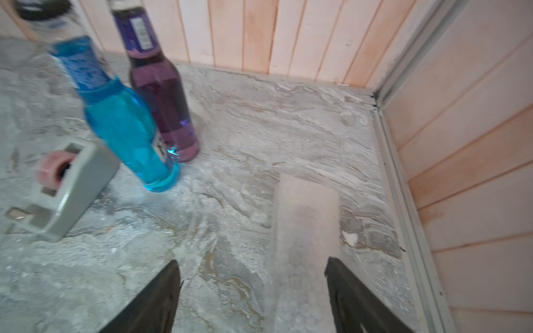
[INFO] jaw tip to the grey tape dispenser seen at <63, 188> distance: 0.28 metres
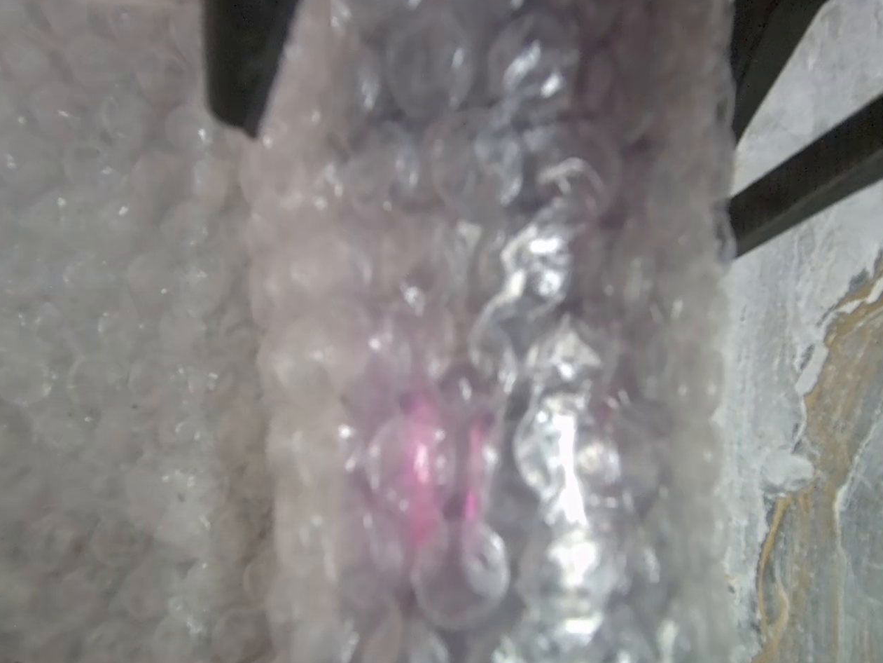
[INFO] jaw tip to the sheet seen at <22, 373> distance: 0.10 metres
